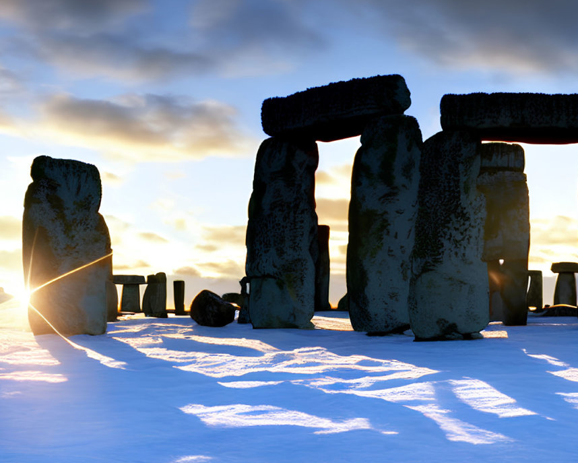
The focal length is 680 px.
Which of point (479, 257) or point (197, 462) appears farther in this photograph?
point (479, 257)

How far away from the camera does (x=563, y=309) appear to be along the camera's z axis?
12631 mm

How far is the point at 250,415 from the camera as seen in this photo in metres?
3.47

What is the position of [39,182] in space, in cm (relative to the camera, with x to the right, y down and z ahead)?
(-289, -57, 779)

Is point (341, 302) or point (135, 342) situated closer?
point (135, 342)

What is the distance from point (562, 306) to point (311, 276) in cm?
610

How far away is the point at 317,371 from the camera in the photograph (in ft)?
16.3

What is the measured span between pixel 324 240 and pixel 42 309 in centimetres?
717

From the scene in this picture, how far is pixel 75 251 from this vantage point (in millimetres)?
7745

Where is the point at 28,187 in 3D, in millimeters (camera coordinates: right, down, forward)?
(-3027, -509, 7832)

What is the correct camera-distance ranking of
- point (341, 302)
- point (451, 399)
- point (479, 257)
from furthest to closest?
point (341, 302) > point (479, 257) > point (451, 399)

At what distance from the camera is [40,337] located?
7327 millimetres

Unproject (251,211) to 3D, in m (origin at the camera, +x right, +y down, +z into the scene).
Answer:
(-0.52, -0.27, 9.38)

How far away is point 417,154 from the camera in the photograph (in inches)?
317

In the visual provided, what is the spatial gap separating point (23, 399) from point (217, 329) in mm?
5479

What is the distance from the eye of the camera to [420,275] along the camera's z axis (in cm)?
717

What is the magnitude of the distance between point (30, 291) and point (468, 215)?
500 centimetres

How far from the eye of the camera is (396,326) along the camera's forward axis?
7988 mm

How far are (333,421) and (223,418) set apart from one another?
560 mm

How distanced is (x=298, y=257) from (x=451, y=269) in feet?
8.36

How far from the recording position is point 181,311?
1640 cm

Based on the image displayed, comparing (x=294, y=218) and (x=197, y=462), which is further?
(x=294, y=218)

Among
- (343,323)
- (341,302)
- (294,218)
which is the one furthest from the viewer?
(341,302)
